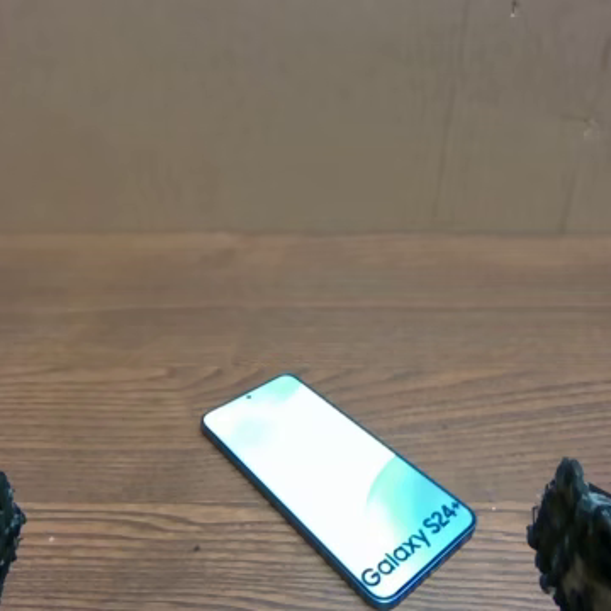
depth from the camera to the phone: 11.2 in
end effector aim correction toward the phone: right: 1.7 in; down: 5.8 in
